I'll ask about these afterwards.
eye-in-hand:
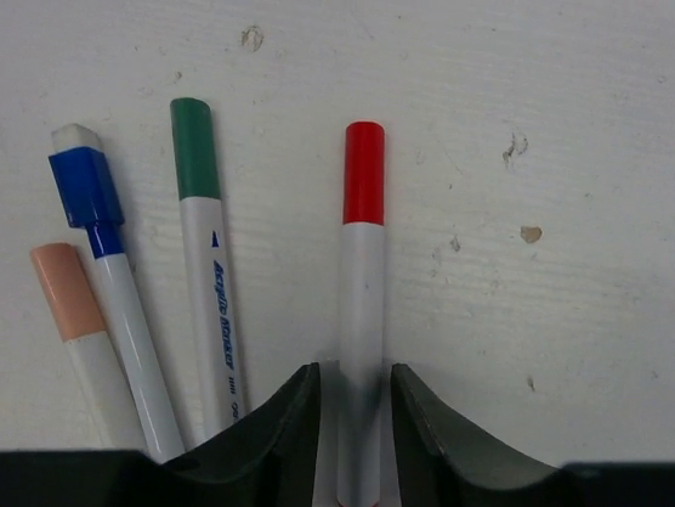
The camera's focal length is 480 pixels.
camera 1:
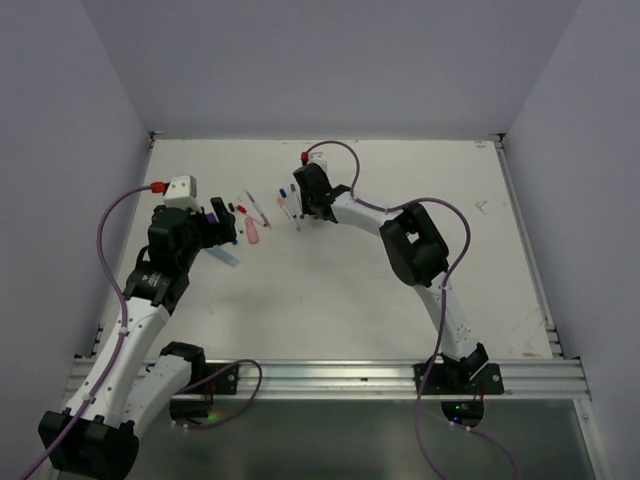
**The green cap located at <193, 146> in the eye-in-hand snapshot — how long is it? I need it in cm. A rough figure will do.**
3 cm.

